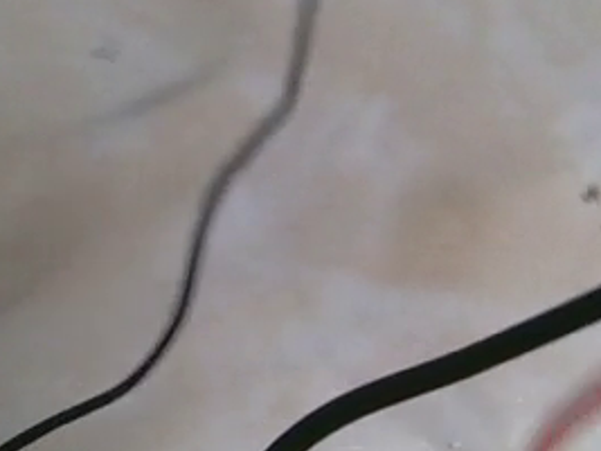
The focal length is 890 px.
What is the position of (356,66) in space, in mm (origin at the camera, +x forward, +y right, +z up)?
(167, 10, 29)

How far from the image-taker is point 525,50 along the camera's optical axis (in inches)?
7.05

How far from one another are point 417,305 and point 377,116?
36 millimetres

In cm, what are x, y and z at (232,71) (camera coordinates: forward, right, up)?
(15.9, -1.2, 2.7)

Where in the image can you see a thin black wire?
[521, 332]

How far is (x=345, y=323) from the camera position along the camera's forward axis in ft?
0.53

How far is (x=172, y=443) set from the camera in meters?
0.15

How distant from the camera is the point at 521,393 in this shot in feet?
0.56

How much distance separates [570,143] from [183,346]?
0.284ft

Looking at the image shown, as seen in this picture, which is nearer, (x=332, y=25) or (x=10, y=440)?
(x=10, y=440)

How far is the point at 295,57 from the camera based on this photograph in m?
0.16

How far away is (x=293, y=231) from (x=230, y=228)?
0.01 meters

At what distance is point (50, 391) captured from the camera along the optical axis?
142mm

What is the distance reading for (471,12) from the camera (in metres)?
0.18

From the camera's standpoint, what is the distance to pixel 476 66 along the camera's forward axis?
0.575 feet

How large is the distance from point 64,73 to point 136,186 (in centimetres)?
2.3

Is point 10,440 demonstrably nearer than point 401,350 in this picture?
Yes

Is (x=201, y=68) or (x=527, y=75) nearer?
(x=201, y=68)
